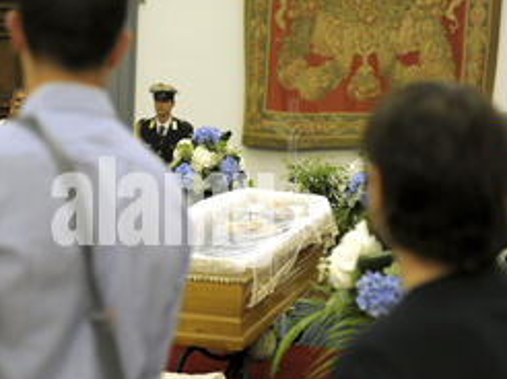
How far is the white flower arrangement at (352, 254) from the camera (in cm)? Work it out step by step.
Edges: (373, 234), (328, 283)
True size ≈ 19.9 cm
Size in pixels = √((373 − 328)² + (283 − 234)²) = 67 px
Focal length ≈ 920 px
Distance = focal length × true size / size in pixels = 920 × 19.9 / 67 = 273.3 cm
